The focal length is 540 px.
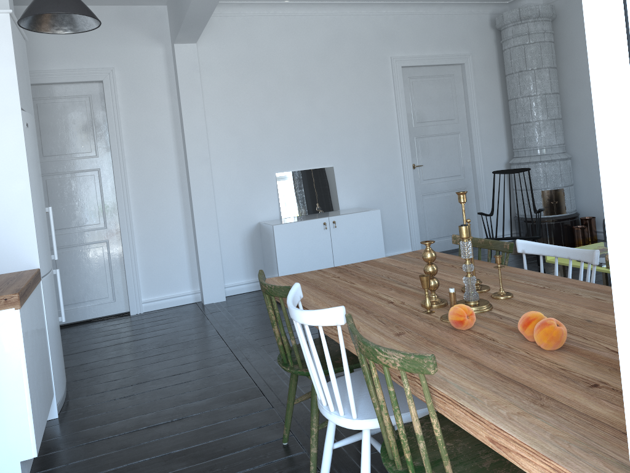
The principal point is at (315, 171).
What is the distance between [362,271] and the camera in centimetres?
283

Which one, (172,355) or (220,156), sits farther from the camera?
(220,156)

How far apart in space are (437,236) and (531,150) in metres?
1.56

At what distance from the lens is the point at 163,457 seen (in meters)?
2.57

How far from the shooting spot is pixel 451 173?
6.88 metres

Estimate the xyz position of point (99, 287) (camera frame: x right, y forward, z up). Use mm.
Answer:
(-2141, 5379, -1145)

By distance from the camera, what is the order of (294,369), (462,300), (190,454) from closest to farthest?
1. (462,300)
2. (294,369)
3. (190,454)

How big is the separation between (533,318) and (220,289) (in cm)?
436

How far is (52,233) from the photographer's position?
3675 mm

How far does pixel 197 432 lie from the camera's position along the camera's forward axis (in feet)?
9.13

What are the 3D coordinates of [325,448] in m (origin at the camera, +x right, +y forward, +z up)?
(0.04, 2.09, -1.07)

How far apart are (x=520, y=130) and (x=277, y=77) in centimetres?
310

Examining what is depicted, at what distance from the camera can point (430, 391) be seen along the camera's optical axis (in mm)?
1366

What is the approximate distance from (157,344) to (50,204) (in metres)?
1.90

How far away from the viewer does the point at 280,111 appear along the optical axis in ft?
19.8

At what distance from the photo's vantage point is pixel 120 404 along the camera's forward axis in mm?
3231

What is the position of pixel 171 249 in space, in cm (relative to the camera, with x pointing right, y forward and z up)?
(-148, 558, -80)

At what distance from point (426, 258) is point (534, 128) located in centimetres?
515

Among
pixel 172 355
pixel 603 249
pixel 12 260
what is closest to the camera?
pixel 12 260

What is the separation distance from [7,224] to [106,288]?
2.50 metres

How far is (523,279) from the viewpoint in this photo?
2297 millimetres

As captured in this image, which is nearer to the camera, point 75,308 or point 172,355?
point 172,355
